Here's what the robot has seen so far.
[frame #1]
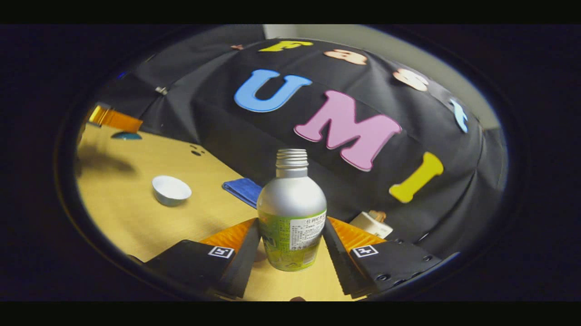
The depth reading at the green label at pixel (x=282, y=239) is 10.7cm.
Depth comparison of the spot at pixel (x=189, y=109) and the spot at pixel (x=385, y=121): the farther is the spot at pixel (x=189, y=109).
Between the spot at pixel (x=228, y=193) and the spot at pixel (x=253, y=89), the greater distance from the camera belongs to the spot at pixel (x=253, y=89).
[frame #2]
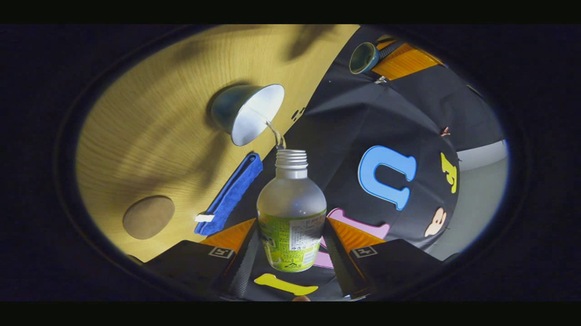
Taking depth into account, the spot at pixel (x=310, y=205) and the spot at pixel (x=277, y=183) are 3.4cm apart.
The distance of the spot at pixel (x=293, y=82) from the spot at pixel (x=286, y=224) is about 35.5cm.
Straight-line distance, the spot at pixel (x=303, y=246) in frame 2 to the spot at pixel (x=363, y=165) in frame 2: 49.2cm.
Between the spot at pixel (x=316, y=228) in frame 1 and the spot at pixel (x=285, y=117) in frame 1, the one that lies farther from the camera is the spot at pixel (x=285, y=117) in frame 1.
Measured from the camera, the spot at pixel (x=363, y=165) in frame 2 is 49.7cm away.
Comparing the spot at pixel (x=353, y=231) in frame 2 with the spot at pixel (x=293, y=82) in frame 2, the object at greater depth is the spot at pixel (x=293, y=82) in frame 2.
